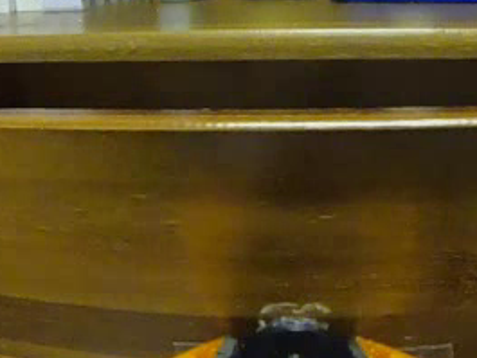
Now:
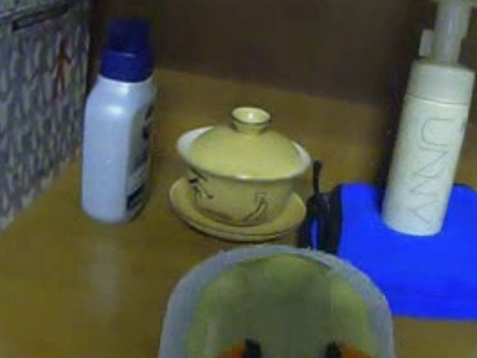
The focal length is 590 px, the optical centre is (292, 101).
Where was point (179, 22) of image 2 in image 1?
out of view
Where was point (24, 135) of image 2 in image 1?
out of view
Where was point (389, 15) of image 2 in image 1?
out of view
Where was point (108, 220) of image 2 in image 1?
out of view
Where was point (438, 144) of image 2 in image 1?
out of view
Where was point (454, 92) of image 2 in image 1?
out of view
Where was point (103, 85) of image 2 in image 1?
out of view
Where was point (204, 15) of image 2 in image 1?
out of view
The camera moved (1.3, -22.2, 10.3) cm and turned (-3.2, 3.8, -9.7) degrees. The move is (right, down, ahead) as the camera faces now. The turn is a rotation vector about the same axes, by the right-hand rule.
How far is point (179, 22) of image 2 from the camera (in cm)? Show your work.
In image 1: out of view, so can't triangulate
Depth by eye: about 42.7 cm
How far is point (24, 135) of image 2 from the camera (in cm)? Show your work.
In image 1: out of view, so can't triangulate
Depth by eye: about 32.9 cm
